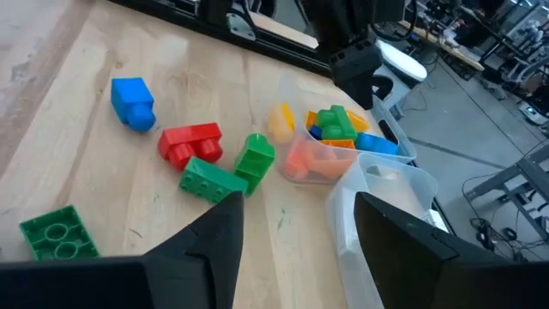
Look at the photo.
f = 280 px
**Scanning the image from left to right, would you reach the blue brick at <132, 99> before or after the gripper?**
Before.

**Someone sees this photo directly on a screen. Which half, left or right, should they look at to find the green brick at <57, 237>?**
Left.

